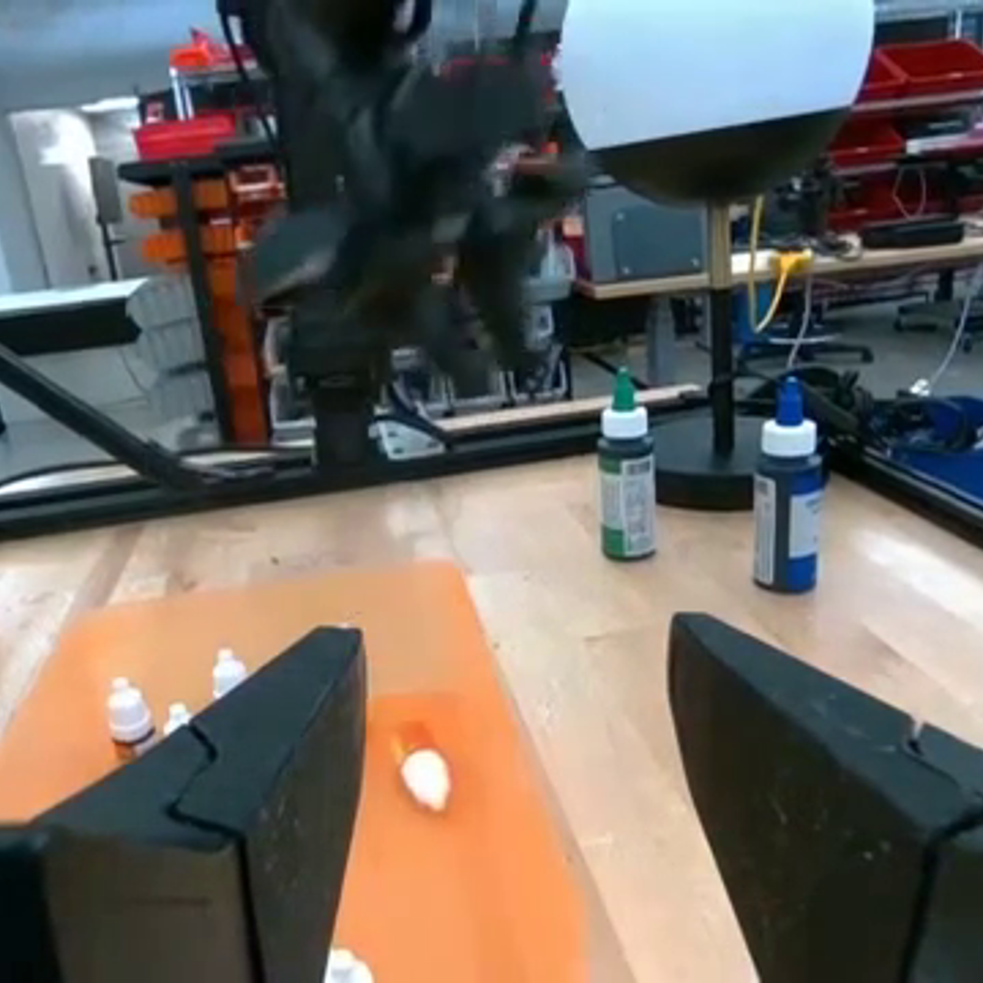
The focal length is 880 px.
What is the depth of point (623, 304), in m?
2.510
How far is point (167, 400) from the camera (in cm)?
305.9
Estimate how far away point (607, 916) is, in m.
0.299
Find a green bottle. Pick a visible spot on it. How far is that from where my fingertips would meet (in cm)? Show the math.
Where the fingertips would meet: pixel (521, 642), depth ~ 10.9 cm
Green bottle: pixel (621, 492), depth ~ 54.6 cm
Forward = object depth - fingertip depth = 54.6 - 10.9 = 43.7 cm
Right of the fingertips ~ 10.4 cm
Down from the fingertips ~ -1.8 cm
Distance = sqrt(forward**2 + right**2 + down**2) = sqrt(43.7**2 + 10.4**2 + (-1.8)**2) = 45.0 cm
